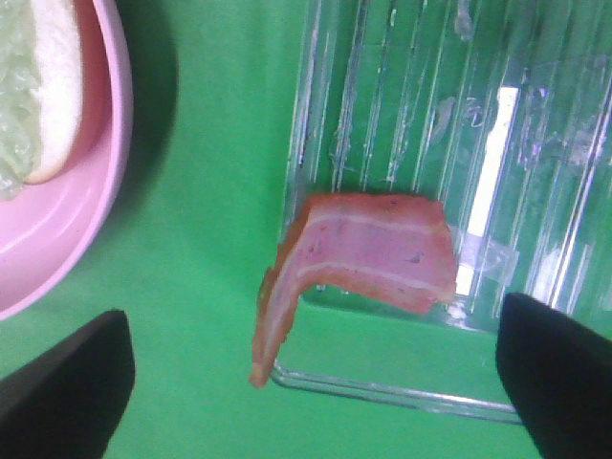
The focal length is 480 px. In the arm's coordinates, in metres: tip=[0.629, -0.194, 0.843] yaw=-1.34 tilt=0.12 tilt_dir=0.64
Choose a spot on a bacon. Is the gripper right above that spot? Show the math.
Bacon: at (381, 248)
Where the gripper would land: (311, 244)
Offset right in the picture ~ 0.029 m
Offset up in the picture ~ -0.004 m
Picture right, in the arm's axes = (cos(yaw), sin(yaw)) = (cos(-1.34), sin(-1.34)) = (0.229, -0.973)
Picture up, in the arm's axes = (-sin(yaw), cos(yaw)) = (0.973, 0.229)
Move = offset right * picture right + offset up * picture up = 0.029 * (0.229, -0.973) + (-0.004) * (0.973, 0.229) = (0.003, -0.029) m
Target = tip + move = (0.629, -0.194) + (0.003, -0.029) = (0.632, -0.223) m
Length of the move = sqrt(0.003**2 + (-0.029)**2) = 0.029 m
Lined up (within 0.02 m)? 0.029 >= 0.02, so no
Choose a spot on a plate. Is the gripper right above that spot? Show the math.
Plate: at (52, 222)
Where the gripper would land: (311, 244)
Offset right in the picture ~ -0.110 m
Offset up in the picture ~ 0.004 m
Picture right, in the arm's axes = (cos(yaw), sin(yaw)) = (cos(-1.34), sin(-1.34)) = (0.229, -0.973)
Picture up, in the arm's axes = (-sin(yaw), cos(yaw)) = (0.973, 0.229)
Move = offset right * picture right + offset up * picture up = -0.110 * (0.229, -0.973) + 0.004 * (0.973, 0.229) = (-0.021, 0.108) m
Target = tip + move = (0.629, -0.194) + (-0.021, 0.108) = (0.608, -0.086) m
Length of the move = sqrt((-0.021)**2 + 0.108**2) = 0.110 m
Lined up (within 0.02 m)? 0.110 >= 0.02, so no
